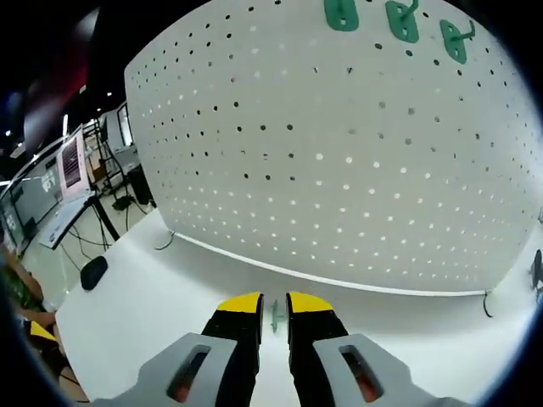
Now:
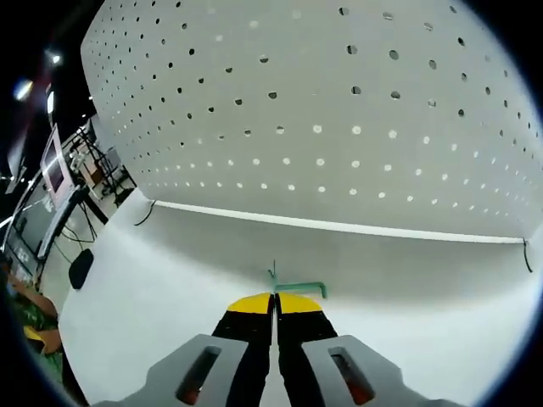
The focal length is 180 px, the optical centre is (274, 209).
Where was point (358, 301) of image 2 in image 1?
hidden
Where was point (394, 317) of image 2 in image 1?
hidden
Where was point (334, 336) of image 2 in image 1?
on the gripper
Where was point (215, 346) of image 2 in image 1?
on the gripper
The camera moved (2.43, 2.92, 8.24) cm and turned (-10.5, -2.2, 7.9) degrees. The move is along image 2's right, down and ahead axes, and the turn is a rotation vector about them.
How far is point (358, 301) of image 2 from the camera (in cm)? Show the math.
Match in image 1: hidden, so can't triangulate
Depth ≈ 11.7 cm
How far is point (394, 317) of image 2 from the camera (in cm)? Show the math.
Match in image 1: hidden, so can't triangulate
Depth ≈ 9.7 cm
